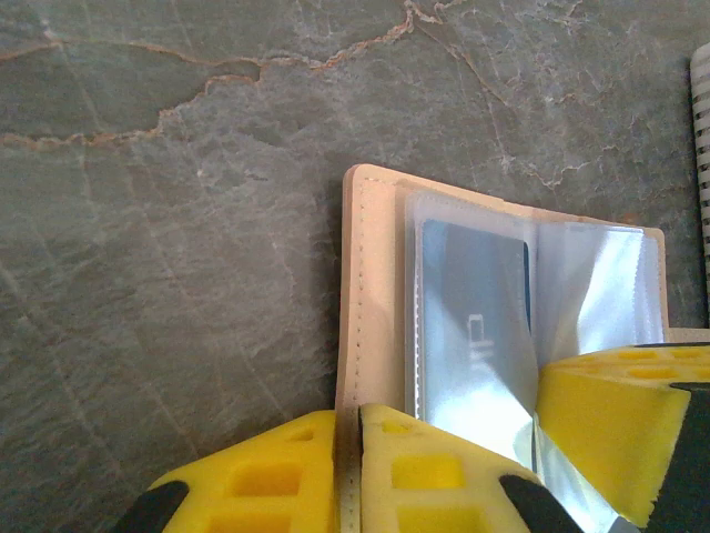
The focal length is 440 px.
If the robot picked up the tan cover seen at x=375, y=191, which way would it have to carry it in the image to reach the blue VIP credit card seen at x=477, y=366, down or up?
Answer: down
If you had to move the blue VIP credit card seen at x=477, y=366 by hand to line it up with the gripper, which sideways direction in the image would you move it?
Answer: left
